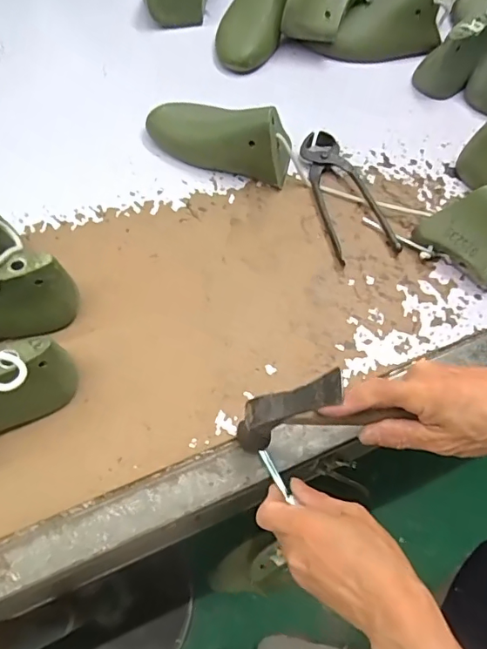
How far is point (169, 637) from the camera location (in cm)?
99.4

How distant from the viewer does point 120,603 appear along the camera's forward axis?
99.4 centimetres

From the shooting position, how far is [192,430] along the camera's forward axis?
0.436 metres

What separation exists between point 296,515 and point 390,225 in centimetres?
33.5

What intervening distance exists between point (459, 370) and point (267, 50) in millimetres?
494

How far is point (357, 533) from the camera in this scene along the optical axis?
362mm

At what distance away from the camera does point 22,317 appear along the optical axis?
435mm

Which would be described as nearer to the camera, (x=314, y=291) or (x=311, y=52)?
(x=314, y=291)

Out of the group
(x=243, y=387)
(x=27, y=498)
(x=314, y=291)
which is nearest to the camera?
(x=27, y=498)

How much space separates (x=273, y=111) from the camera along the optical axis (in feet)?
1.672

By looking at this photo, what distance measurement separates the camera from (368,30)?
655mm

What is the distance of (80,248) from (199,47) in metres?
0.343

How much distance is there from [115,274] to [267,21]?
0.393 metres

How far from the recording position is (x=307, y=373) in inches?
18.41

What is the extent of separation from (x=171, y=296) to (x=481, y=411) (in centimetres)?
29.1

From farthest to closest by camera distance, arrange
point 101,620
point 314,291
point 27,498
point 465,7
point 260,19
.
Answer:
point 101,620 > point 465,7 > point 260,19 > point 314,291 > point 27,498

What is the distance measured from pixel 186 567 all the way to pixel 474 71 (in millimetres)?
1013

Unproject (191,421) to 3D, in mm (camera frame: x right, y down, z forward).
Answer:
(-47, 87, 440)

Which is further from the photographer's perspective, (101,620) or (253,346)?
(101,620)

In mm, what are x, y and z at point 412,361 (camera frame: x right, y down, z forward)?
(162, 36, 484)

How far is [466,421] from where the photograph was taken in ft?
1.131

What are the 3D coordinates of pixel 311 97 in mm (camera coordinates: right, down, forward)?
(80, -272, 601)

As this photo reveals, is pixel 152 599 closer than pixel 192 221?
No
